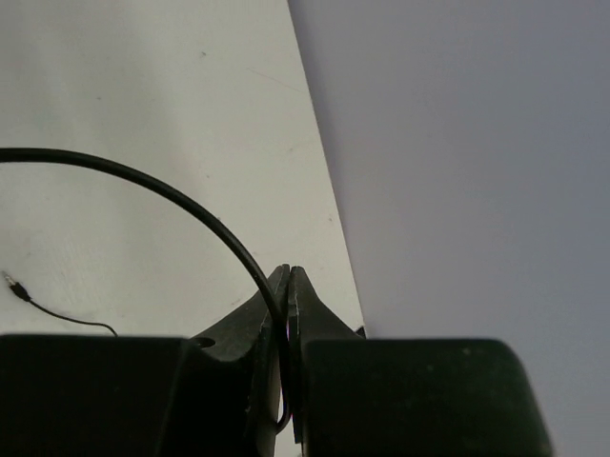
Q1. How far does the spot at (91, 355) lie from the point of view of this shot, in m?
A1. Relative to the camera, the spot at (91, 355) sits at a depth of 0.033m.

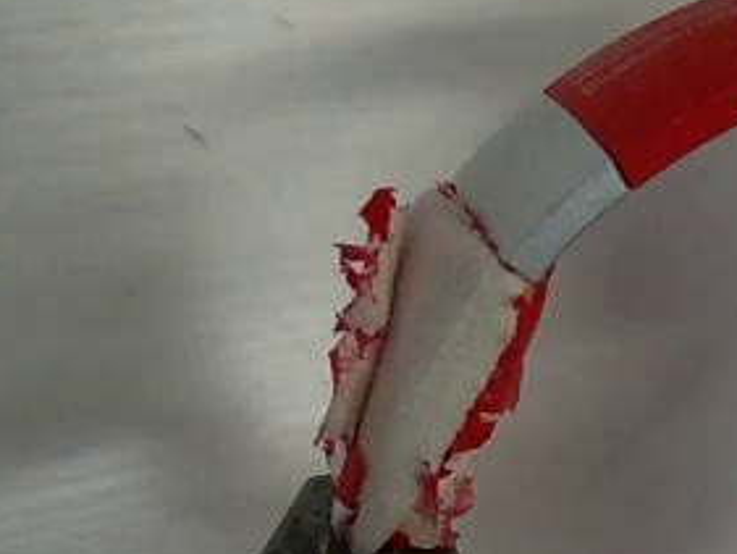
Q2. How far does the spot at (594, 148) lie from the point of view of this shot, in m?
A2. Relative to the camera, the spot at (594, 148) sits at a depth of 0.107m.

